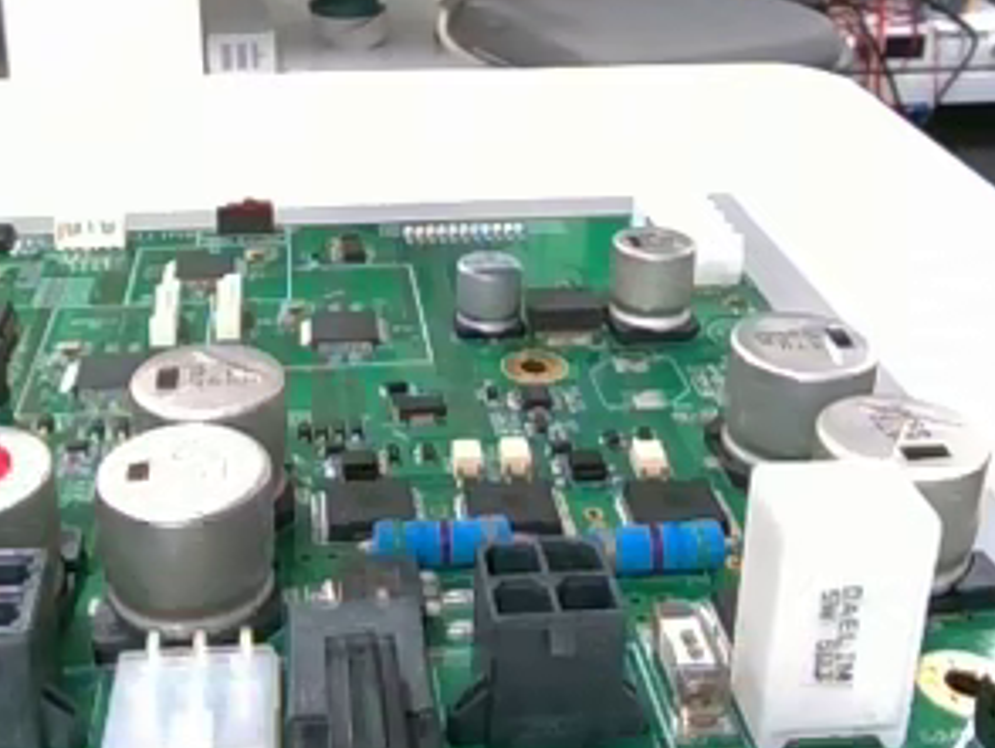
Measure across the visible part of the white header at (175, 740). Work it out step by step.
Real size ≈ 1.5 cm
Endpoints: (102, 743), (277, 738)
Apparent size = √((277 - 102)² + (743 - 738)²) = 175 px
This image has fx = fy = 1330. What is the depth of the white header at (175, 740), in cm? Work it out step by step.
Distance from the camera = focal length × real size / apparent size = 1330 × 1.5 / 175 = 11.4 cm
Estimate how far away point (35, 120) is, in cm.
78.0
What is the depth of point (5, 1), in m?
2.39
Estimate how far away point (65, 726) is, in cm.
12.3
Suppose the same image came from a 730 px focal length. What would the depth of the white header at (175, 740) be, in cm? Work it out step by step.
Distance from the camera = focal length × real size / apparent size = 730 × 1.5 / 175 = 6.3 cm
